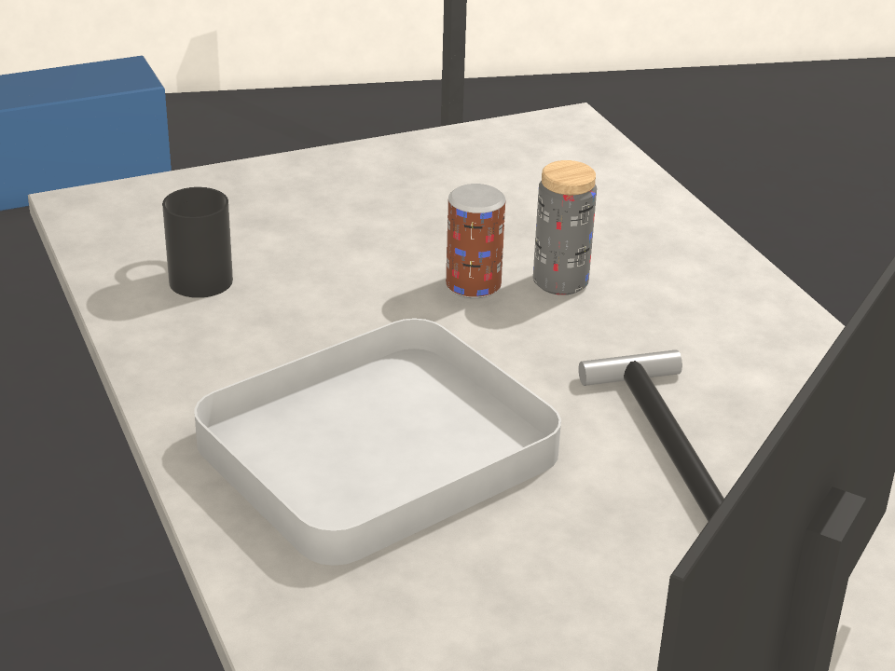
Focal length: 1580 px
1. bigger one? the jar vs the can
the jar
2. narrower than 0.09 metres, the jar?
yes
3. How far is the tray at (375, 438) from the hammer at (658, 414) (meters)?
0.29 metres
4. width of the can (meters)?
0.06 metres
